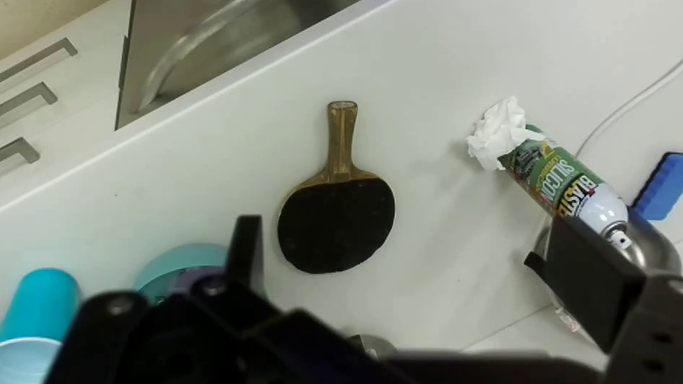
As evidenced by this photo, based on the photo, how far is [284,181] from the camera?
57.5 centimetres

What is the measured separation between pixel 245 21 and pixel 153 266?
0.921ft

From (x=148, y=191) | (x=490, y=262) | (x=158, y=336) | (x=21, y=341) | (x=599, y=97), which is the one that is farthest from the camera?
(x=490, y=262)

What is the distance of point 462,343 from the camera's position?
869 millimetres

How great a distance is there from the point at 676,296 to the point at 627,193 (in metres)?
0.718

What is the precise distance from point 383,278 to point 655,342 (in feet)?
2.064

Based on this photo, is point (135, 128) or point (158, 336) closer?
point (158, 336)

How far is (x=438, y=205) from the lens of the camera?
66.6cm

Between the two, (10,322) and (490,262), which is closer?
(10,322)

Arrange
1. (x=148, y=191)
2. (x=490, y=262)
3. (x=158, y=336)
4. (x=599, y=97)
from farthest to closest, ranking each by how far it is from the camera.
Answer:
(x=490, y=262)
(x=599, y=97)
(x=148, y=191)
(x=158, y=336)

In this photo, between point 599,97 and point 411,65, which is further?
point 599,97

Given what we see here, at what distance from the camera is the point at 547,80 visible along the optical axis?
1.968 feet

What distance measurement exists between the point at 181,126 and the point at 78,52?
382mm

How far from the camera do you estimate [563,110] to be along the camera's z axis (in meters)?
0.635

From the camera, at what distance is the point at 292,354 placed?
8.7 centimetres

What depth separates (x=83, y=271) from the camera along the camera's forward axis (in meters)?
0.564

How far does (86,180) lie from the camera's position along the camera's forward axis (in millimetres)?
504

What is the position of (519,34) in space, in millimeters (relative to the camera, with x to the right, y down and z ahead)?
(181, -162, 552)

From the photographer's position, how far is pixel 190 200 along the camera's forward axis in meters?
0.553

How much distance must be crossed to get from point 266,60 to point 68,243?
0.927 ft

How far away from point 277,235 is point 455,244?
0.250 m

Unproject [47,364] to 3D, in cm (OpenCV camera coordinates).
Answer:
(-28.5, 16.8, 49.7)

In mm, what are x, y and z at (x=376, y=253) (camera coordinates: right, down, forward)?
(44, 78, 685)
